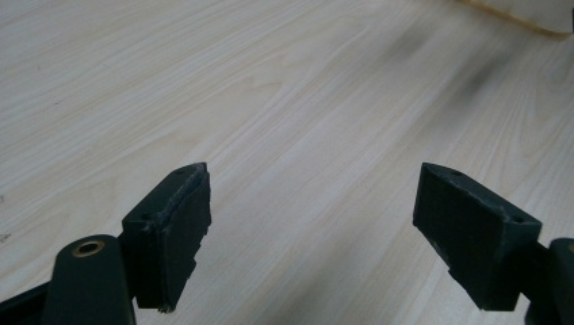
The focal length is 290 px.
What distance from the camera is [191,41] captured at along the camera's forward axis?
0.263m

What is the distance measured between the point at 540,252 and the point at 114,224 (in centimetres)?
18.2

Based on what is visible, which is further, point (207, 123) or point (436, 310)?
point (207, 123)

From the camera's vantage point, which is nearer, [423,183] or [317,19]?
[423,183]

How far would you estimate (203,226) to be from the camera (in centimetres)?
9.1

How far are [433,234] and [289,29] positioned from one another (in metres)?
0.242

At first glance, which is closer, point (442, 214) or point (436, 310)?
point (442, 214)

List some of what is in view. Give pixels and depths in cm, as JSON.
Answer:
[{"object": "pale wood-grain table", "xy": [284, 102], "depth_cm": 22.0}]

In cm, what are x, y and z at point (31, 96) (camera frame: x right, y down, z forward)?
(-19.3, -5.0, 22.0)

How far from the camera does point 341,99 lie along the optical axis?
0.222 meters

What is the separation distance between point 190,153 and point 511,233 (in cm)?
17.1

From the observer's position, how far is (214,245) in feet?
0.514

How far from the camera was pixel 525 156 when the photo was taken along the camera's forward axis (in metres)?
0.193

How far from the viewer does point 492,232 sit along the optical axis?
7.0 cm

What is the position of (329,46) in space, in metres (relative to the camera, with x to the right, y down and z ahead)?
(0.038, -0.103, 0.261)

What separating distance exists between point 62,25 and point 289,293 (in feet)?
1.040

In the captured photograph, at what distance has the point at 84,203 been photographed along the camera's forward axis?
0.170m

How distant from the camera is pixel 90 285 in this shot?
5.3cm
